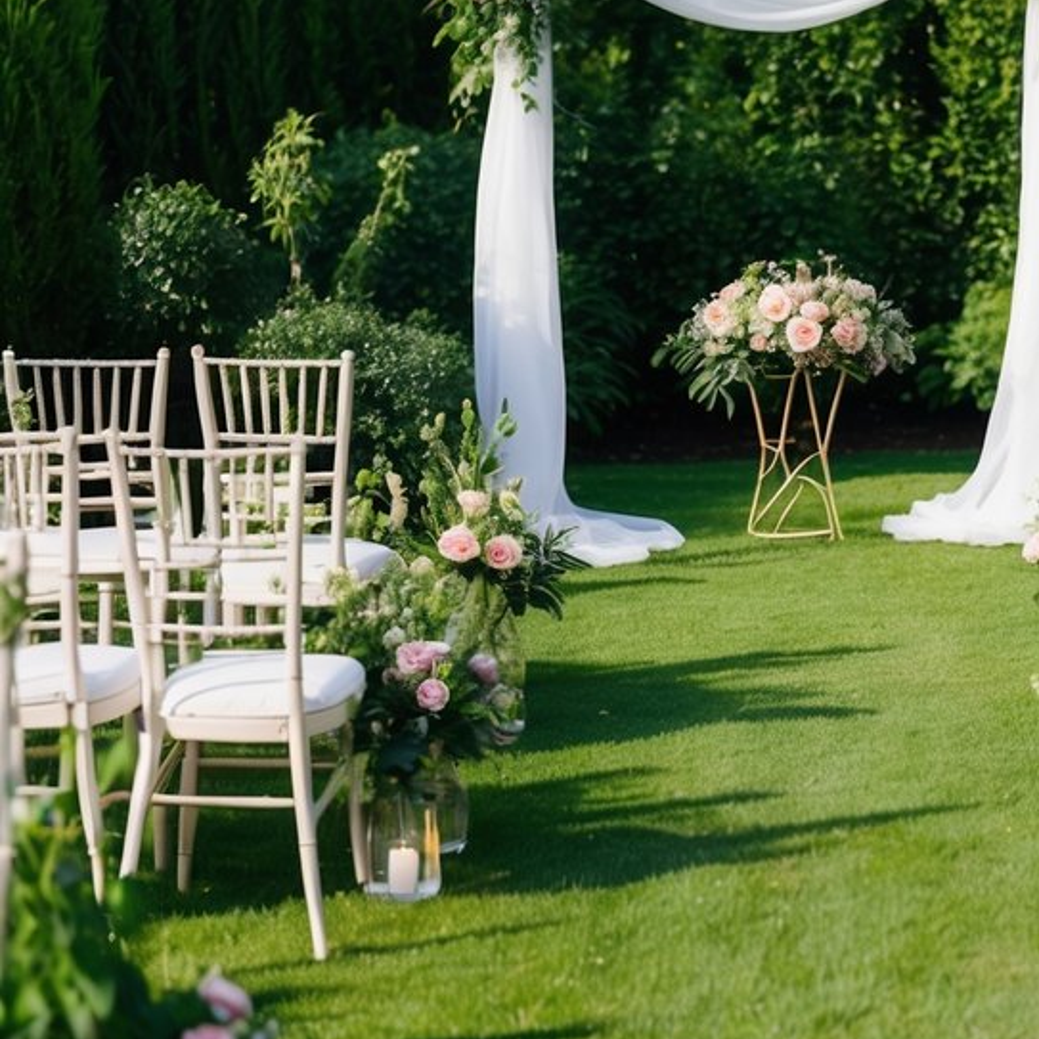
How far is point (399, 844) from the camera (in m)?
4.910
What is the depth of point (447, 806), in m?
5.082
